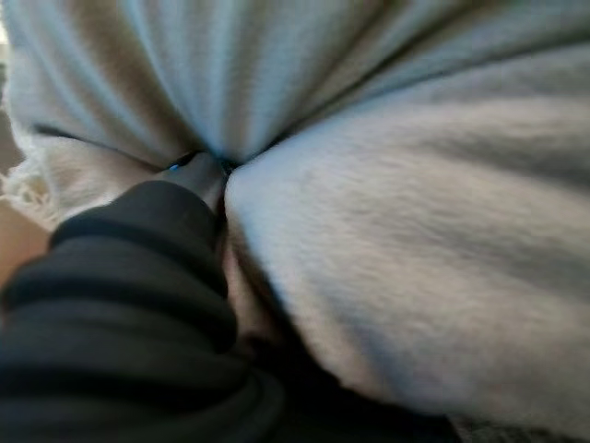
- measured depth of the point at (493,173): 4.3 cm
